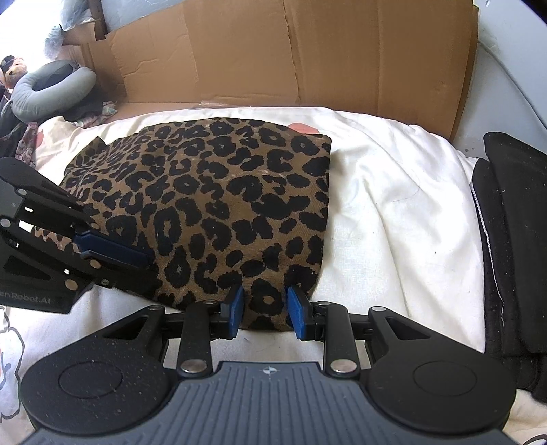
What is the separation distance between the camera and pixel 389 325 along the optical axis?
0.254ft

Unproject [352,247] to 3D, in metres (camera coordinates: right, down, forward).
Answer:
(0.061, 0.013, 0.181)

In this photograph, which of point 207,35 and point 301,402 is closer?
point 301,402

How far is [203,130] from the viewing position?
235 mm

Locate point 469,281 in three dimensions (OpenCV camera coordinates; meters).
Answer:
(0.147, 0.038, 0.140)

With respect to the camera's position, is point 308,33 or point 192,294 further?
point 308,33

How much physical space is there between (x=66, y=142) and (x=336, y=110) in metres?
0.537

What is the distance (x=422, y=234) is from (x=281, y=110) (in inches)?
10.27

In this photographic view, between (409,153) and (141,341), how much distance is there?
10.75 inches

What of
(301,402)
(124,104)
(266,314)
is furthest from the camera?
(124,104)

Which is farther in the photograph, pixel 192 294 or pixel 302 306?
pixel 192 294

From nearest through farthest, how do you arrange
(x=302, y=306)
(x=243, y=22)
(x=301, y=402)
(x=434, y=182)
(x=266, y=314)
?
(x=301, y=402)
(x=302, y=306)
(x=266, y=314)
(x=434, y=182)
(x=243, y=22)

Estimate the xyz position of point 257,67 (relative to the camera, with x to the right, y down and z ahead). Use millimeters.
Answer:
(-21, -249, 328)

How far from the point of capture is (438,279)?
15.1cm

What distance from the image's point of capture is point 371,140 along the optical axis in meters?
0.241

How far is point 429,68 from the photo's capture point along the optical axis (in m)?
0.213

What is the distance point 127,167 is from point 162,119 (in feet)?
0.471

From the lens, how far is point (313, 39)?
25.7 cm

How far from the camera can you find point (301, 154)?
22.1 cm

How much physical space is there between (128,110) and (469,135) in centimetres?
70.9

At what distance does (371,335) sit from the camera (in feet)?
0.264

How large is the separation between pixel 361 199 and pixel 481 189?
13.4 cm

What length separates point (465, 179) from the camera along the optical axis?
19.7cm
